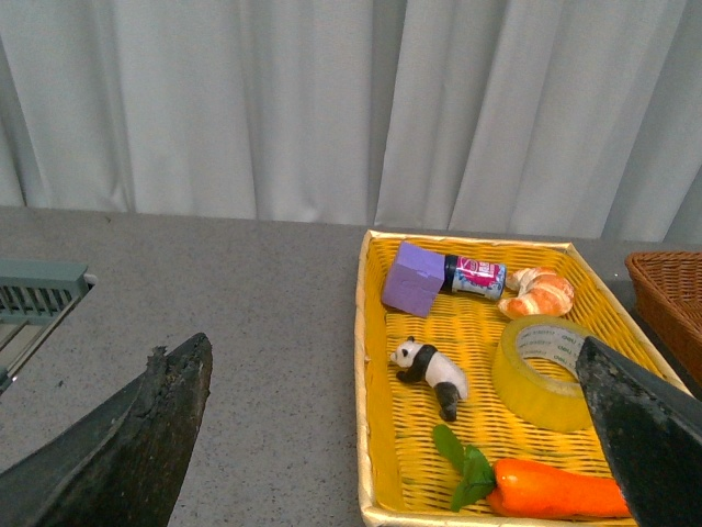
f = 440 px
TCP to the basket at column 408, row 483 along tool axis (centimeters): 13.9
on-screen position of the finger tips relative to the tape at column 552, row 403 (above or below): above
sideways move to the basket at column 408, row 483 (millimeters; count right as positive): +37
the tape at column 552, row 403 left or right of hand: right
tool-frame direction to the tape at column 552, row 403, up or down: down
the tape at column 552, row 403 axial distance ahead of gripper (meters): 0.200
